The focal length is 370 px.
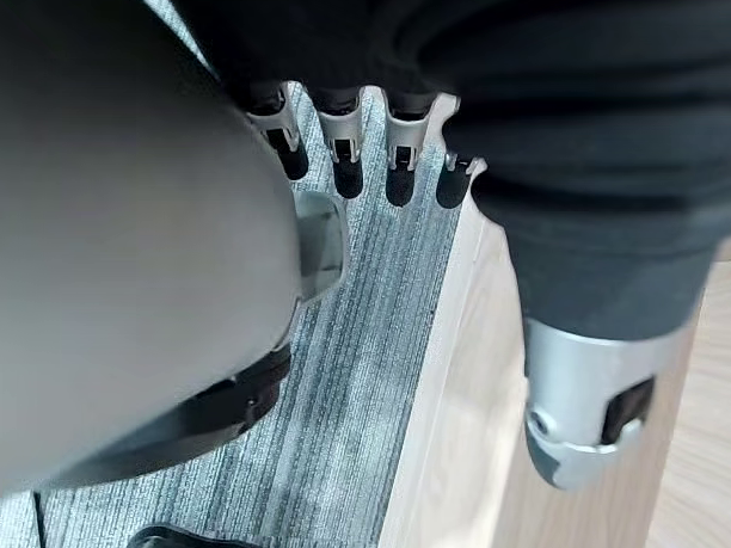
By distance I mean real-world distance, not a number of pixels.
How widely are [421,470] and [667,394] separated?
0.352m

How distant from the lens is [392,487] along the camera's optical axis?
1.562 feet

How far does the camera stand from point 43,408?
0.059m

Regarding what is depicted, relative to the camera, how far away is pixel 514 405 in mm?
433

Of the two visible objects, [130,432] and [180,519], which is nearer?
[130,432]

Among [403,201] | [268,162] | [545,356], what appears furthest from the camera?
[403,201]

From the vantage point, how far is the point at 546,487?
0.438 meters

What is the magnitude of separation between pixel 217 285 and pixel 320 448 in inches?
17.30

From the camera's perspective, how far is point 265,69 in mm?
89

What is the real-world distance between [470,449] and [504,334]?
0.138 meters

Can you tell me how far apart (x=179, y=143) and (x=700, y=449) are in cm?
62.5

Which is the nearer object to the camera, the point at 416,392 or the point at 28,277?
the point at 28,277

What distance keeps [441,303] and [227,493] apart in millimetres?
350

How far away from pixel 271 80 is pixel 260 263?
0.045m

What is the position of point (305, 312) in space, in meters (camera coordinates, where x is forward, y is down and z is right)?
(0.463, 0.048, -0.074)

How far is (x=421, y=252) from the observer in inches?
19.49

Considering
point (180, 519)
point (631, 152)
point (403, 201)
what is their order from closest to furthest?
point (631, 152), point (403, 201), point (180, 519)

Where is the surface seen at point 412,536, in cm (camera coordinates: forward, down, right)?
(40.6, 29.4, 5.3)

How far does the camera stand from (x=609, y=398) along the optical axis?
0.069 meters

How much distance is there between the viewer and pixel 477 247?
0.431m

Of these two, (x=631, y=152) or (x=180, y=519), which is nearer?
(x=631, y=152)

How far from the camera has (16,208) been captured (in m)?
0.048

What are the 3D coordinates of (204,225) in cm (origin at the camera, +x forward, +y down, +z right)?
(7.5, -1.0, -3.2)
